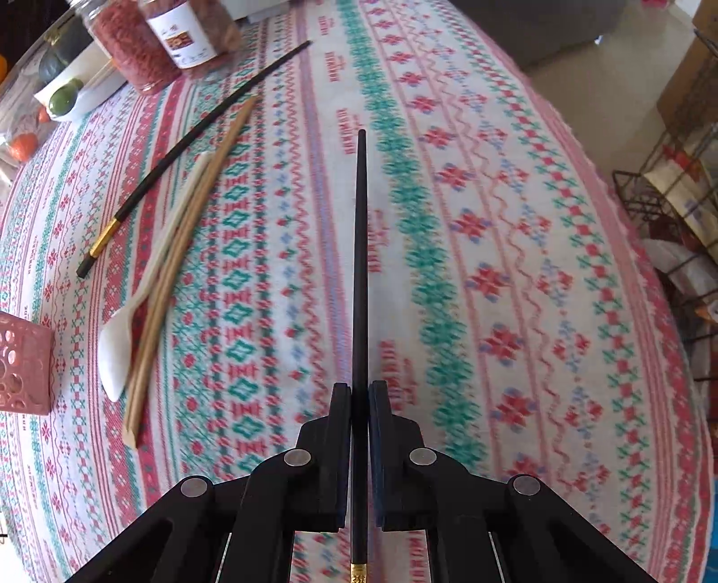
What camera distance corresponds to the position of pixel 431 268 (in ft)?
0.475

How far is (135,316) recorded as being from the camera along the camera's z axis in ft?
0.525

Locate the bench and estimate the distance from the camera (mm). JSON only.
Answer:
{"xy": [493, 224], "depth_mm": 146}

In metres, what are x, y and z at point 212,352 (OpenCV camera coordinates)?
(-0.073, 0.025, 0.149)

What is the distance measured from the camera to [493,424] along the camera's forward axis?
0.399 feet

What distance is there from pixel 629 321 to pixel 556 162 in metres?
0.094

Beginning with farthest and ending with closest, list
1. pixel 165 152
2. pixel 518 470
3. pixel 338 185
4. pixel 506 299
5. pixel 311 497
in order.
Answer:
pixel 165 152
pixel 338 185
pixel 506 299
pixel 518 470
pixel 311 497

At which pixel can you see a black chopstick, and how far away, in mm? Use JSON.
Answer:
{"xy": [360, 250], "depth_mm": 144}

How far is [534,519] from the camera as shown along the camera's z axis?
52 millimetres

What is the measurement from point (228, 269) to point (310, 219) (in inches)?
1.95

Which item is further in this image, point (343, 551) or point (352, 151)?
point (352, 151)

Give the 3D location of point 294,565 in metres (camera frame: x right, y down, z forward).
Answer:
(-0.031, 0.123, 0.115)

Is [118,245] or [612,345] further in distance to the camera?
[118,245]

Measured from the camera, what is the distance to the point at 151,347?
0.151m

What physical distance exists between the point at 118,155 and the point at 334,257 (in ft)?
0.744

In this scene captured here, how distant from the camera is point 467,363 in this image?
131mm

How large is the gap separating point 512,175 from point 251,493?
0.574ft

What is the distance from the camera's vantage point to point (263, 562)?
0.044 meters

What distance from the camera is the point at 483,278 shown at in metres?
0.140
